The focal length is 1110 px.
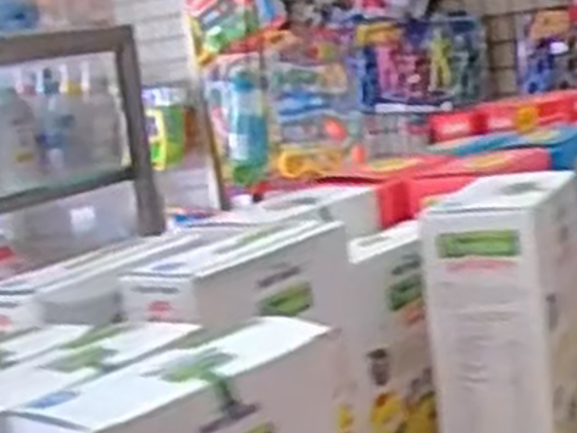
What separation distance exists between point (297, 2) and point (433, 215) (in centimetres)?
188.2

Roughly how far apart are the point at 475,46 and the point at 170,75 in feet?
2.74

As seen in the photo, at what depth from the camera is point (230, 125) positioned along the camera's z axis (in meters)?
2.48

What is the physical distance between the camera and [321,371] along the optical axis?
0.36 meters

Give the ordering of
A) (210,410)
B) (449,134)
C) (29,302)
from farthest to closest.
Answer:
1. (449,134)
2. (29,302)
3. (210,410)

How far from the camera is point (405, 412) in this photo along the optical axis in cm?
57.2

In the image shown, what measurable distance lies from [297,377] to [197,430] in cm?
4.7

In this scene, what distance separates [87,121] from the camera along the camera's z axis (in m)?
2.02

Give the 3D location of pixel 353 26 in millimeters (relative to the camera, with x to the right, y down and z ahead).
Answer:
(135, -394, 2312)

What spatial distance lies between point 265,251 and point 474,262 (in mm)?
100

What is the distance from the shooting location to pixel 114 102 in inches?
82.18

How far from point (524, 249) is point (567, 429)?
0.324ft

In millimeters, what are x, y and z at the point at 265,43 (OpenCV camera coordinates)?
(-47, -354, 2286)

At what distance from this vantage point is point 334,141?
2.31m

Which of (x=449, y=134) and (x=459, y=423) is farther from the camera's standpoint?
(x=449, y=134)

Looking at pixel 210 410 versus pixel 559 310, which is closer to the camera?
pixel 210 410

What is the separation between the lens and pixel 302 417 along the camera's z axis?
1.150ft

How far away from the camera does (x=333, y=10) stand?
7.668 feet

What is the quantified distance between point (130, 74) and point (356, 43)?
49.9cm

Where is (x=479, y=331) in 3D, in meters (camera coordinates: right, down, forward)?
(0.089, 0.054, 0.516)

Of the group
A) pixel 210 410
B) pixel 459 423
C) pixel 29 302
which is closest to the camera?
pixel 210 410

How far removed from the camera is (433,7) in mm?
2208

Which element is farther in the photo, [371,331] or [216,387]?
[371,331]
